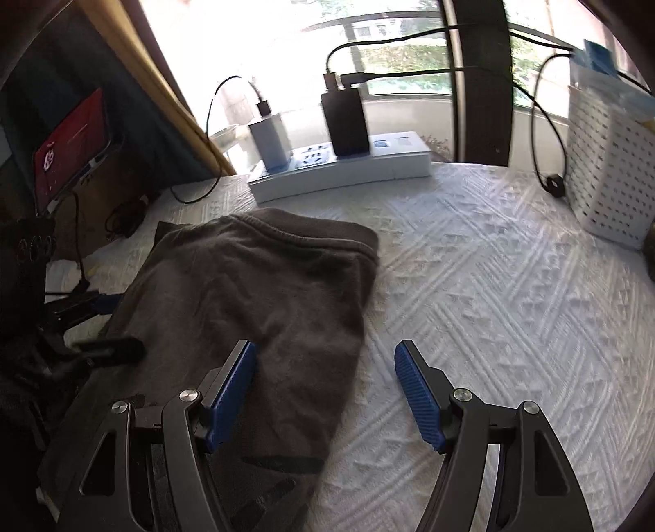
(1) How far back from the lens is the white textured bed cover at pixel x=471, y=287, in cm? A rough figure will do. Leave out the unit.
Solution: 14
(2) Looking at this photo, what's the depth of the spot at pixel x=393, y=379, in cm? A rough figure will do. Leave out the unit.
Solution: 12
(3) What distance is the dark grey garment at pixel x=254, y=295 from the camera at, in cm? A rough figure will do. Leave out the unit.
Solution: 15
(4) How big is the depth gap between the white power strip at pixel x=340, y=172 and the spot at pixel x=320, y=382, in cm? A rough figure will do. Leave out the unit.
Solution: 10
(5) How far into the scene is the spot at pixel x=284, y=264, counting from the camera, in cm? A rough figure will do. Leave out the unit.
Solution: 16
